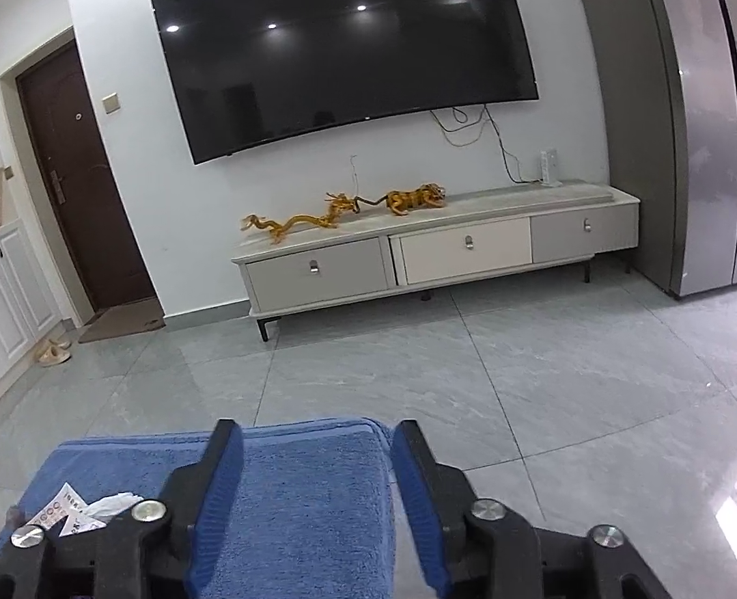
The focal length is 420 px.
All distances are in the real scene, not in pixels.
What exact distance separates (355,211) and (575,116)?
119.1 centimetres

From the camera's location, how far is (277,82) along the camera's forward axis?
1577 millimetres

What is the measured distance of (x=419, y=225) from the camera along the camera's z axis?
1.654 meters

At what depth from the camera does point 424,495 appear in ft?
0.303

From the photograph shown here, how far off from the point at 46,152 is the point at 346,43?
7.387 feet

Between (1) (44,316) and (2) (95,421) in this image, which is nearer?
(2) (95,421)

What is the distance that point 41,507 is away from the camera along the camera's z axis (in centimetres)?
45.6

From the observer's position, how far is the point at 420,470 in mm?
100

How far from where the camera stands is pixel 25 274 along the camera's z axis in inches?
84.64

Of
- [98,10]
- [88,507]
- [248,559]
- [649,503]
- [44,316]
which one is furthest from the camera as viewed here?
[44,316]

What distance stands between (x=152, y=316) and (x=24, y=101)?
193.2cm

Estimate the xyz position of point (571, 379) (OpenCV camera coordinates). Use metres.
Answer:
(0.674, 0.249, 1.253)

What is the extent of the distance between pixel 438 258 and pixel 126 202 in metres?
1.525

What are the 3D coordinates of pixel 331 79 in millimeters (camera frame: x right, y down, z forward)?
(-131, -923, 1589)

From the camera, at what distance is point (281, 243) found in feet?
5.640

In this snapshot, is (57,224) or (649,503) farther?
(57,224)

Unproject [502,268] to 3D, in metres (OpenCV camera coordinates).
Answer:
(0.577, -0.136, 1.742)

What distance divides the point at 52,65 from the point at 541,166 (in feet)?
10.057

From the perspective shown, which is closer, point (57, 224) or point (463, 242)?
point (463, 242)

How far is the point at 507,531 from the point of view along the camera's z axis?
76 millimetres

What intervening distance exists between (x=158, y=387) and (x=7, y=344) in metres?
1.367

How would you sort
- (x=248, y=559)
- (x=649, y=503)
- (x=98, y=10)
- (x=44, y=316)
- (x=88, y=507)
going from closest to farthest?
1. (x=248, y=559)
2. (x=88, y=507)
3. (x=649, y=503)
4. (x=98, y=10)
5. (x=44, y=316)

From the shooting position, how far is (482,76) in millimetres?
1599
